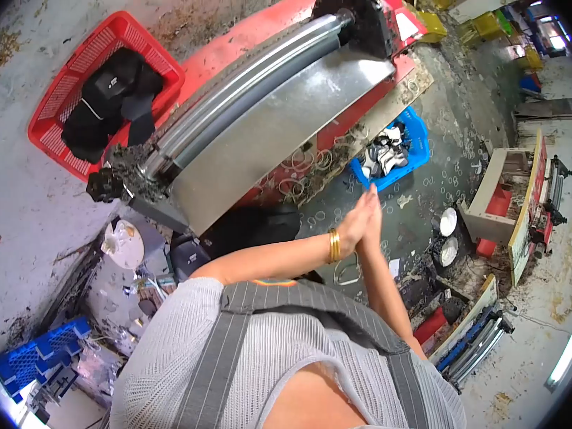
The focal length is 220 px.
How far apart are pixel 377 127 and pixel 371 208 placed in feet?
1.040

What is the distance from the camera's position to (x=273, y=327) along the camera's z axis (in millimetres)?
183

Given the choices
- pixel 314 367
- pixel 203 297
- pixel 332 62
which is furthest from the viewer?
pixel 332 62

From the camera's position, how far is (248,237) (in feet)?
1.700

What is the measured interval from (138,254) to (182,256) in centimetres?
63.6

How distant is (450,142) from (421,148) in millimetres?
705

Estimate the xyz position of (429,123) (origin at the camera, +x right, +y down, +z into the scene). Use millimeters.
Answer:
(1154, -716, 1364)

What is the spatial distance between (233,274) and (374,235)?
0.784 feet

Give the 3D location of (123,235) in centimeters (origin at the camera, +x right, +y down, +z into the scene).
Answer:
(-82.2, 11.0, 88.9)

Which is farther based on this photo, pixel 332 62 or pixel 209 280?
pixel 332 62

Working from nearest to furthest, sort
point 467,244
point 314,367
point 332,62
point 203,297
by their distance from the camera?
1. point 314,367
2. point 203,297
3. point 332,62
4. point 467,244

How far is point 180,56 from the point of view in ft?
2.130

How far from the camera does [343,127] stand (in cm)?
52.8

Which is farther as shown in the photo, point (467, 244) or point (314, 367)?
point (467, 244)

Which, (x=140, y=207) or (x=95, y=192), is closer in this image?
(x=95, y=192)

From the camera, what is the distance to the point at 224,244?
0.519 metres

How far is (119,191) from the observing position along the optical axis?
21.7 centimetres

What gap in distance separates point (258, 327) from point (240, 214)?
0.363 meters

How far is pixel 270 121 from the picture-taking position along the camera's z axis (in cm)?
33.2

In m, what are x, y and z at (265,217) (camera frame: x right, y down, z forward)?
(-0.047, 0.007, 0.511)

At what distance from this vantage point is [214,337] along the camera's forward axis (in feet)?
0.514

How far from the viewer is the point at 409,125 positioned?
117.5 centimetres

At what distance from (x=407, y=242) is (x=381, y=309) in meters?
1.397
